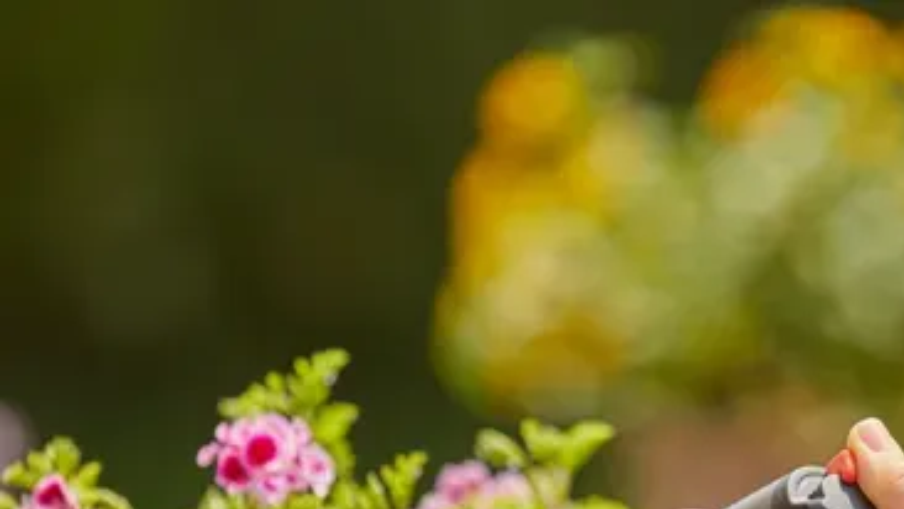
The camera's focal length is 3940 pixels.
- deeper object, the spot at 547,468 vs the spot at 811,492: the spot at 547,468
- Euclidean distance the spot at 850,502 to the pink flower seen at 267,458: 0.28 metres
- the pink flower seen at 267,458 distance from lens: 1.48 metres
